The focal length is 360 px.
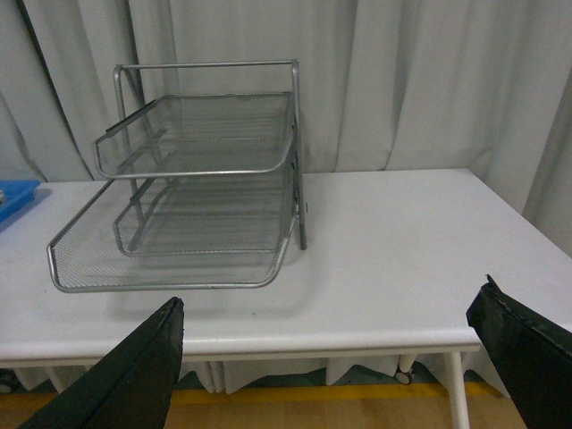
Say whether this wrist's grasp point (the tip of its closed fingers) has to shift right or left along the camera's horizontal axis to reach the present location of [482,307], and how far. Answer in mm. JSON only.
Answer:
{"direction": "right", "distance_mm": 45}

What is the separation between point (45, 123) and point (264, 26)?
460 millimetres

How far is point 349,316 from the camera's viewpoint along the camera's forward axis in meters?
0.446

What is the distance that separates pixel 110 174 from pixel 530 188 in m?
0.802

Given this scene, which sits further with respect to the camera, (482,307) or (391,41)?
(391,41)

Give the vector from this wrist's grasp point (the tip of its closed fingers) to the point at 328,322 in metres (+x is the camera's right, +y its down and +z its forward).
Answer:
(0.044, 0.105, 0.340)

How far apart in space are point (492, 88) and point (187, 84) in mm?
597

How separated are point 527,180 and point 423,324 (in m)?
0.509

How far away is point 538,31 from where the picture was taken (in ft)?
2.024

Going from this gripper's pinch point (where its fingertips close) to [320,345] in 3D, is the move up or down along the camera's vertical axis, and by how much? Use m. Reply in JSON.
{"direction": "down", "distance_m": 0.124}

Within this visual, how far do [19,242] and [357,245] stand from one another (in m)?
0.566

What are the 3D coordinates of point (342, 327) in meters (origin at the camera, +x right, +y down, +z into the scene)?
(0.069, 0.133, 0.433)

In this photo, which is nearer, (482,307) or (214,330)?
(482,307)

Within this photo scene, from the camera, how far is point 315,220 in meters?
0.638

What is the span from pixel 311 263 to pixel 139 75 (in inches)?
18.37

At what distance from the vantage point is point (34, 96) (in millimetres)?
660

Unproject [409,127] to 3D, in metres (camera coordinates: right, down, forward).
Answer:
(0.255, -0.189, 0.734)

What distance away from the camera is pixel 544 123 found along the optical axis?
681mm

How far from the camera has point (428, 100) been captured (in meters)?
0.701

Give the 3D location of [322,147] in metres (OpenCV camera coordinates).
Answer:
(0.079, -0.157, 0.786)

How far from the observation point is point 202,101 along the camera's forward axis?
689 millimetres

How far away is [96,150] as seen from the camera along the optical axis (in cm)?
47.3

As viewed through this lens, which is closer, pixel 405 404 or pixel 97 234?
pixel 97 234

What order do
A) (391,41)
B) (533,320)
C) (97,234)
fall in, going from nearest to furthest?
(533,320) < (97,234) < (391,41)

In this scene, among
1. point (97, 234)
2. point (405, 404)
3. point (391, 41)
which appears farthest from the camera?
point (405, 404)

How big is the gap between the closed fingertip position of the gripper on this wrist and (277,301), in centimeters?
38.4

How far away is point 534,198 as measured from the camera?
0.817m
